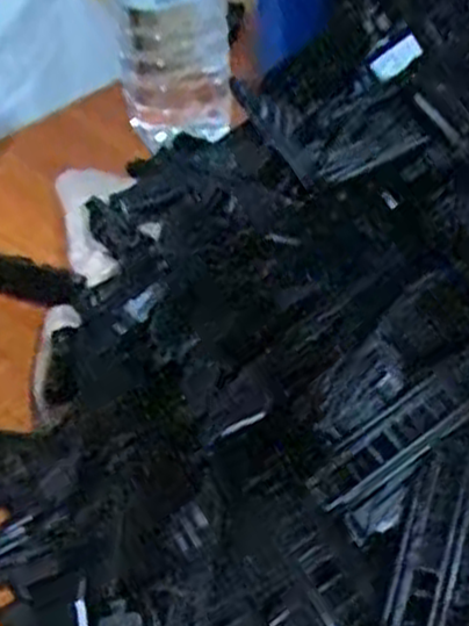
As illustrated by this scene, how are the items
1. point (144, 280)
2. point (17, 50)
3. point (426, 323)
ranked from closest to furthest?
point (426, 323) → point (144, 280) → point (17, 50)

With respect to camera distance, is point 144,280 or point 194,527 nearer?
point 194,527

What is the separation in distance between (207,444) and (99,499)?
0.05m

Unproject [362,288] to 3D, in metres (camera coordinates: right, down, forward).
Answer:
(0.048, -0.009, 0.344)

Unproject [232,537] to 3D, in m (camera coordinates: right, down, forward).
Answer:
(-0.001, 0.079, 0.324)

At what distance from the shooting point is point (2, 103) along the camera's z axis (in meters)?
0.81

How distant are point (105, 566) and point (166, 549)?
2.9 cm

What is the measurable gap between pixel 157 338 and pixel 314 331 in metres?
0.07

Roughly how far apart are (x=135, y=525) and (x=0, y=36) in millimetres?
567

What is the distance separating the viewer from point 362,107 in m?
0.39

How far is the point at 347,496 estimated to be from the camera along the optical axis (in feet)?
1.00

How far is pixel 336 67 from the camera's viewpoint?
40.4cm

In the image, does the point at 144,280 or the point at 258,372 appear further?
the point at 144,280

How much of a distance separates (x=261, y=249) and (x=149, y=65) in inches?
9.10

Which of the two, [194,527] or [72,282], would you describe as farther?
[72,282]

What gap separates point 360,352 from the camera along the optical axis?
0.33 meters

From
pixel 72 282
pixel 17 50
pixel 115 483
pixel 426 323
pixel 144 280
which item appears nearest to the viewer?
pixel 426 323

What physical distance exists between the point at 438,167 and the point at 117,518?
0.18 m

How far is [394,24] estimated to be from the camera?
15.47 inches

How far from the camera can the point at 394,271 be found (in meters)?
0.34

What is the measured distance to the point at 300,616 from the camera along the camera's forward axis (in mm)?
317

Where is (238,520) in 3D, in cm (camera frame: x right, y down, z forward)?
(0.1, 7.4, 32.5)

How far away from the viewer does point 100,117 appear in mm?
633
